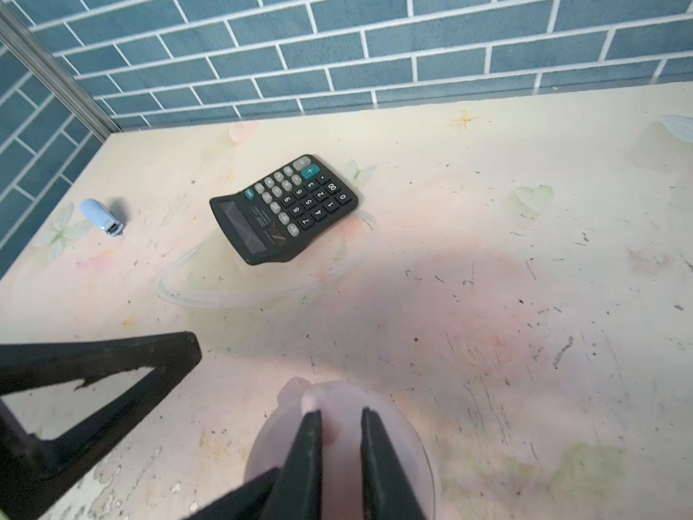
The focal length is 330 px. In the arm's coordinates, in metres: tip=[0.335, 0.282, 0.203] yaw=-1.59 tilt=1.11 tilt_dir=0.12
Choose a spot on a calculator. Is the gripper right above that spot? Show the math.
Calculator: pixel (271, 218)
Where the gripper would land: (404, 470)
Offset right in the picture ~ -0.123 m
Offset up in the picture ~ 0.227 m
Picture right, in the arm's axes = (cos(yaw), sin(yaw)) = (cos(-1.59), sin(-1.59)) = (-0.019, -1.000)
Picture up, in the arm's axes = (-sin(yaw), cos(yaw)) = (1.000, -0.019)
Move = offset right * picture right + offset up * picture up = -0.123 * (-0.019, -1.000) + 0.227 * (1.000, -0.019) = (0.229, 0.119) m
New position = tip + move = (0.335, 0.282) + (0.229, 0.119) = (0.564, 0.401) m
Distance to move = sqrt(0.229**2 + 0.119**2) = 0.258 m
Lined up (within 0.02 m)? 0.258 >= 0.02, so no
